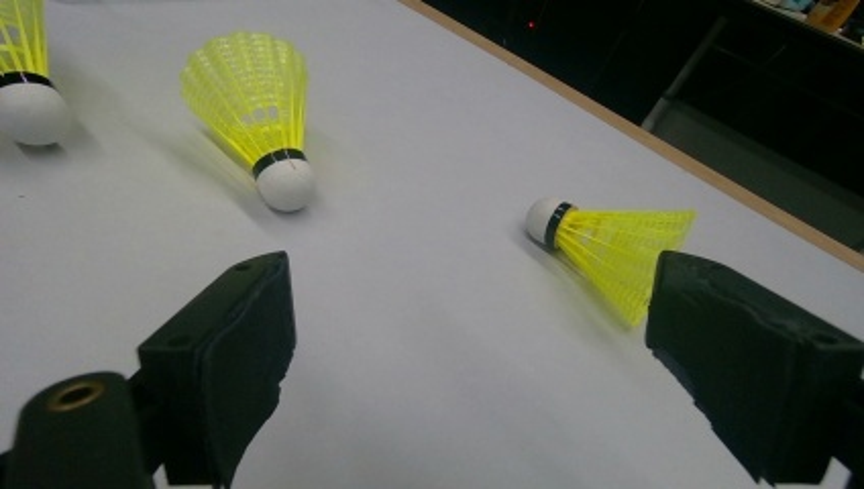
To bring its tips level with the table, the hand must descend 77mm.
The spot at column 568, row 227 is 24mm above the table.
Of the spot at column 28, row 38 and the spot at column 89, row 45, the spot at column 28, row 38 is higher.
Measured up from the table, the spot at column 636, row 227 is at 46mm.
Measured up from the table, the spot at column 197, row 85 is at 35mm.
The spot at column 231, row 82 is 42mm above the table.
